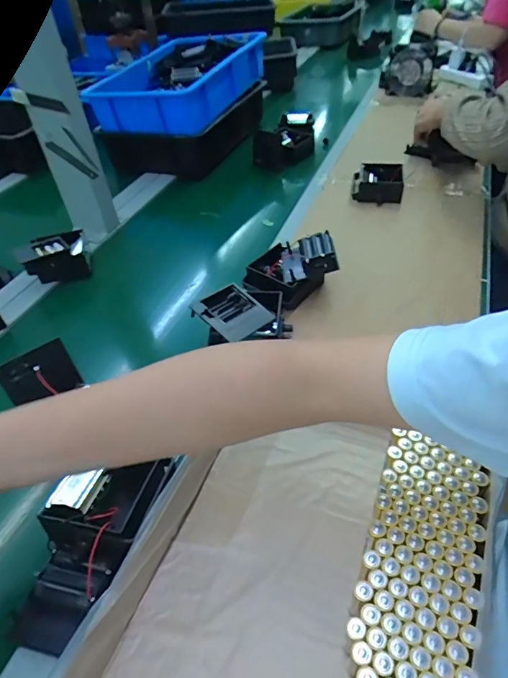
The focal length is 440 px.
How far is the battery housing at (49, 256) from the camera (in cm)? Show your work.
Edges: (16, 258), (84, 245)
True span: about 11.5 cm
Apparent span = sqrt((84 - 16)^2 + (258 - 245)^2) = 69 px
Distance from the camera = focal length * true span / apparent span = 440 * 11.5 / 69 = 73.3 cm
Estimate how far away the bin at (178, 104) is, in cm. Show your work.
Edges: (100, 129), (265, 34)
True span: about 44.9 cm
Apparent span = sqrt((265 - 100)^2 + (129 - 34)^2) = 190 px
Distance from the camera = focal length * true span / apparent span = 440 * 44.9 / 190 = 104.0 cm
